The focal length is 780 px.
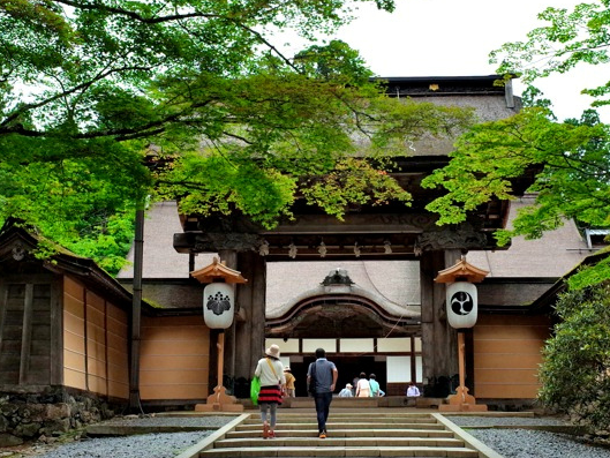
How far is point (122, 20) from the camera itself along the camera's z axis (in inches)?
289

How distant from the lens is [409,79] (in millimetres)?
24497

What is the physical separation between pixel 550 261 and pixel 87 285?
1334 centimetres

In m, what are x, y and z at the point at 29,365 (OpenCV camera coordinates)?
(-4.86, 2.38, 14.22)

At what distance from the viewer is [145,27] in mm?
7245

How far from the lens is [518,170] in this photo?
7168 mm

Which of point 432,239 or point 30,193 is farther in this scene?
point 432,239

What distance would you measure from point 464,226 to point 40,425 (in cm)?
866

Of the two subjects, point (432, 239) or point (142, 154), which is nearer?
point (142, 154)

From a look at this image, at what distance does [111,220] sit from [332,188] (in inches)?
567

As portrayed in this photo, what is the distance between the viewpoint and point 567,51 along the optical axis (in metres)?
6.88

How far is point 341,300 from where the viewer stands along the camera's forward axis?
19.7m

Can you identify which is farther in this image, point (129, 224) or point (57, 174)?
point (129, 224)

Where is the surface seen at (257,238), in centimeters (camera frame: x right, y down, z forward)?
(-98, 17, 1632)

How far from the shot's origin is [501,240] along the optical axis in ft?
30.2

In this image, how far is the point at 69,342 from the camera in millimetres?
14943

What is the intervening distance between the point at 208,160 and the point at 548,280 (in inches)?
492

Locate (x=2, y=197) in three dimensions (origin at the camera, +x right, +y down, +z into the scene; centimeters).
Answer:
(-382, -41, 1002)

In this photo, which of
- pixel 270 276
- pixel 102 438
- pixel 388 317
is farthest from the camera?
pixel 270 276

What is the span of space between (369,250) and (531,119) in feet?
37.0

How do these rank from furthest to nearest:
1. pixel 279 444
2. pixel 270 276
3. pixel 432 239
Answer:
pixel 270 276
pixel 432 239
pixel 279 444

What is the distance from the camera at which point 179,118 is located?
7.45m

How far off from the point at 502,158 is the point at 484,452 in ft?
14.3
